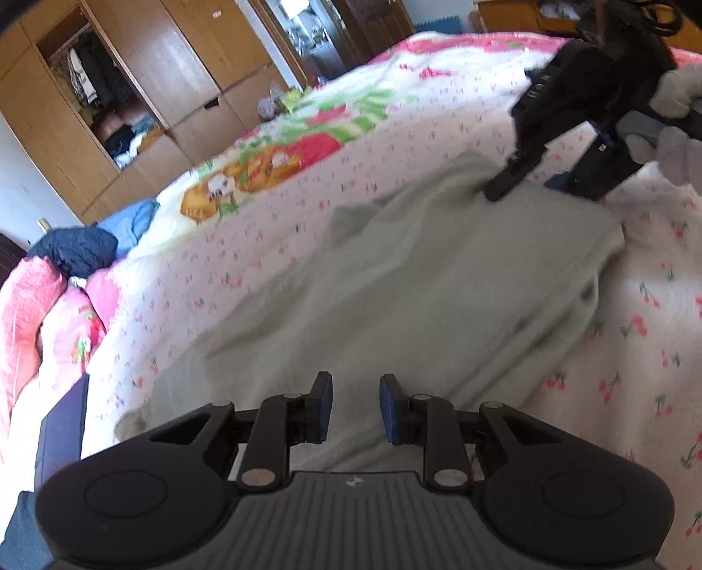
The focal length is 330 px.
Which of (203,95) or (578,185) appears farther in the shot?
(203,95)

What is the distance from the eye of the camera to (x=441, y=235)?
0.689 ft

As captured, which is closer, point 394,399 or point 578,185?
point 394,399

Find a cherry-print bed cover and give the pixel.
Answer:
(635, 350)

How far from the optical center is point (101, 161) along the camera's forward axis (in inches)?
57.98

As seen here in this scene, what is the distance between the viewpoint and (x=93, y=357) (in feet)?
1.351

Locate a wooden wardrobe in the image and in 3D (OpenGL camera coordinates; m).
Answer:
[131,88], at (-1.294, 1.258, -1.257)

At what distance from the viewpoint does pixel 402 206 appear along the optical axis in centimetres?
24.8

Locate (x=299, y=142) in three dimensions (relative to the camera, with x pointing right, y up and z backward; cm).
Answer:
(-10.2, 30.5, -56.1)

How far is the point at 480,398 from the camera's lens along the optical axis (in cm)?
13.7

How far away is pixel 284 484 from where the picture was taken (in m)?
0.059

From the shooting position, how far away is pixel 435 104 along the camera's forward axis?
475mm

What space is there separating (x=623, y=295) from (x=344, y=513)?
180 millimetres

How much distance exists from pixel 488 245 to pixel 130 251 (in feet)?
2.800

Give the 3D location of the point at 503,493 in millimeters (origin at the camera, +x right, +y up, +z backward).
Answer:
(29, -37, -52)

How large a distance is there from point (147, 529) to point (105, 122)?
279.7 centimetres

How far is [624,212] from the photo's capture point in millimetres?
174

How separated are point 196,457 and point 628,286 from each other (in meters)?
0.212

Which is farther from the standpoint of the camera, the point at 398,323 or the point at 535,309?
the point at 398,323
